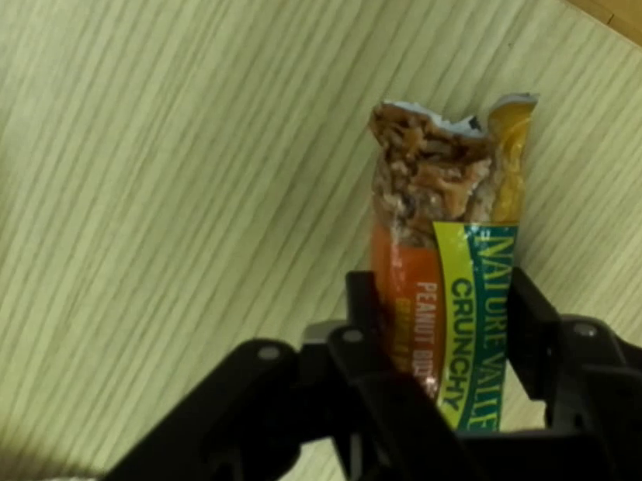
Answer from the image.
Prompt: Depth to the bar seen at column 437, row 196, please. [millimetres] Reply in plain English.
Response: Measured from the camera, the bar seen at column 437, row 196 is 145 millimetres away.

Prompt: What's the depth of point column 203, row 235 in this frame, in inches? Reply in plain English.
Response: In camera coordinates, point column 203, row 235 has a depth of 6.9 inches.

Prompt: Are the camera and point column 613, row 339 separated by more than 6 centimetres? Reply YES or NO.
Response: YES.

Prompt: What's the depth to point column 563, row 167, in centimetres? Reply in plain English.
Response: From the viewpoint of this photo, point column 563, row 167 is 17.1 centimetres away.

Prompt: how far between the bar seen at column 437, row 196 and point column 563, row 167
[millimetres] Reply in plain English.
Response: The actual distance between the bar seen at column 437, row 196 and point column 563, row 167 is close to 52 millimetres.

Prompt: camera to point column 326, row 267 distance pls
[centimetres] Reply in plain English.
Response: From where the picture was taken, point column 326, row 267 is about 17.8 centimetres away.

